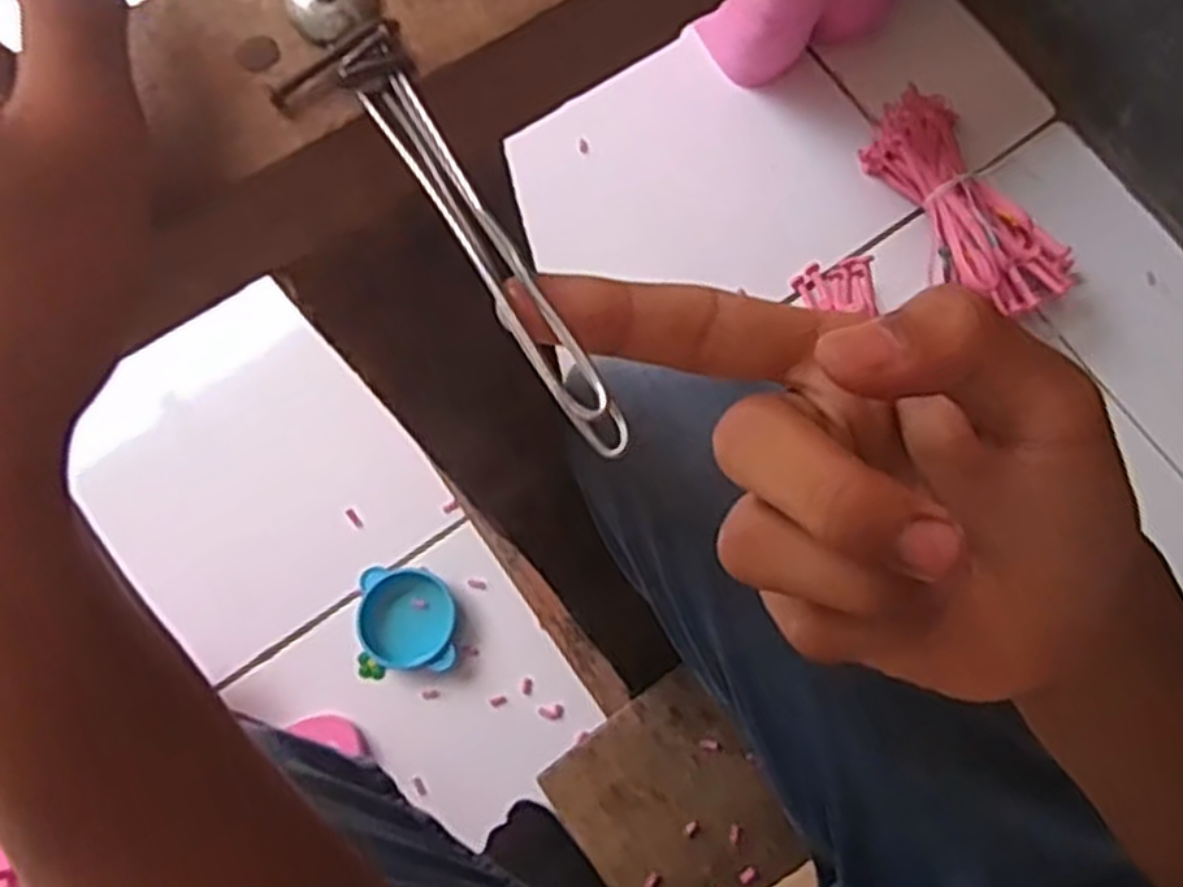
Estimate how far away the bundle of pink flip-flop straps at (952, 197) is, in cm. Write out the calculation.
Opposite edges: (880, 115), (1041, 307)
Physical size ≈ 20.2 cm
Size in pixels = √((1041 - 880)² + (307 - 115)²) = 251 px
Focal length ≈ 1000 px
Distance = focal length × physical size / size in pixels = 1000 × 20.2 / 251 = 80.5 cm
